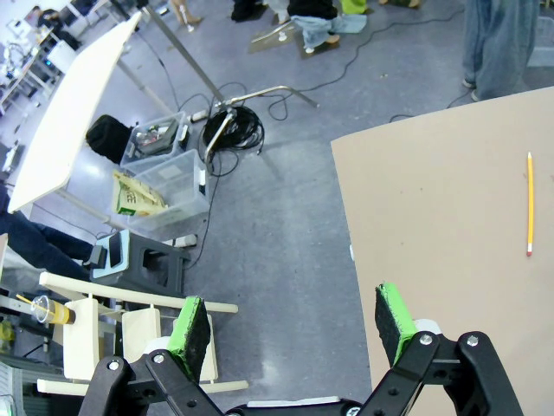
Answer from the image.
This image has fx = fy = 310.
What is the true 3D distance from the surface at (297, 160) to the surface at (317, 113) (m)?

0.33

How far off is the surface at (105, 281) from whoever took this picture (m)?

1.28

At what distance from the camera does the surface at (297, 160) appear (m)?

1.69

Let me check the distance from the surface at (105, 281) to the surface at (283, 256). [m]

0.86

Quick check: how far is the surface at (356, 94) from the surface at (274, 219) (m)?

0.88

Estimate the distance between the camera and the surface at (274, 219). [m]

1.60

